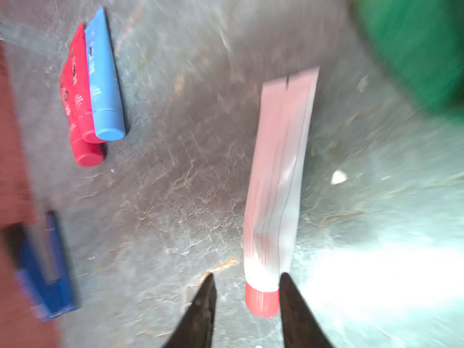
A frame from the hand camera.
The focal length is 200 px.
| the red cap at x=263, y=302 distance along gripper axis (centimeters) | 2 |
| lateral correction for the green cloth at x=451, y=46 | right |
| lateral correction for the red cap at x=263, y=302 (centimeters; count right as positive) | 1 |
| the green cloth up/down from approach axis (gripper frame) (centimeters; positive means up) | 10 |
